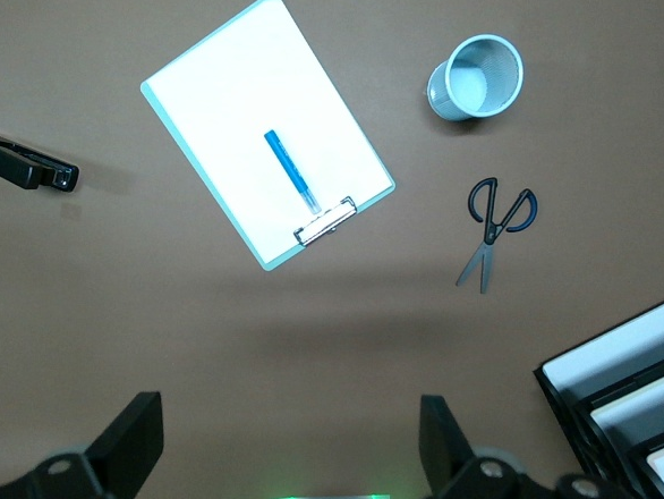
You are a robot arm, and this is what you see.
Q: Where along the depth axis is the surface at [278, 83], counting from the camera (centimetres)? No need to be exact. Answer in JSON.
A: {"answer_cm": 59}
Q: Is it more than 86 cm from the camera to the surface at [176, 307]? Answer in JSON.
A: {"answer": false}
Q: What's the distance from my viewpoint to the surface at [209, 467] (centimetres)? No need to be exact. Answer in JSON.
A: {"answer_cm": 68}
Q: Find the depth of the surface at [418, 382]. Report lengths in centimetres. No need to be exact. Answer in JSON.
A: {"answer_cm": 66}
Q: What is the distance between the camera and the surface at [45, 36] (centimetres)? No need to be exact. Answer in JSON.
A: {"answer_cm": 58}
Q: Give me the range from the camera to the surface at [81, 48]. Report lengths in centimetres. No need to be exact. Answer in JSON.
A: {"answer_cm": 58}
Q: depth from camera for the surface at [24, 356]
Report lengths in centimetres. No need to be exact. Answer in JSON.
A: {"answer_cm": 65}
